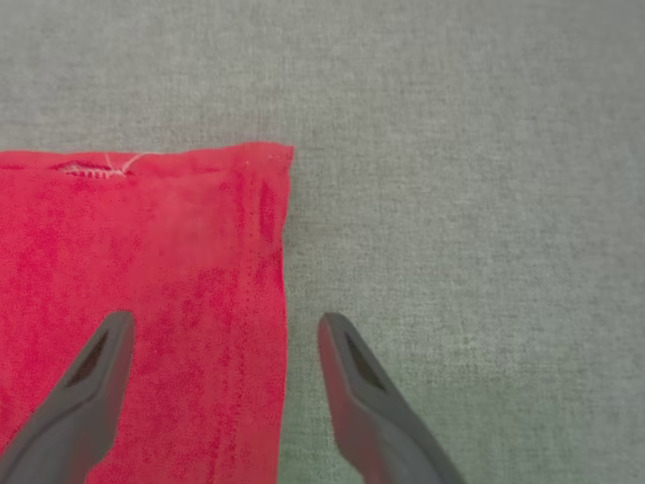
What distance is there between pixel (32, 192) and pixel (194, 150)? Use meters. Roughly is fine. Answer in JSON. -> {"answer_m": 0.06}
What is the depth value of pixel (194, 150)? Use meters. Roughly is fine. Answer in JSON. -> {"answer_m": 0.17}
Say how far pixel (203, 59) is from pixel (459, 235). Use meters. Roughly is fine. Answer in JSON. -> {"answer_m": 0.12}
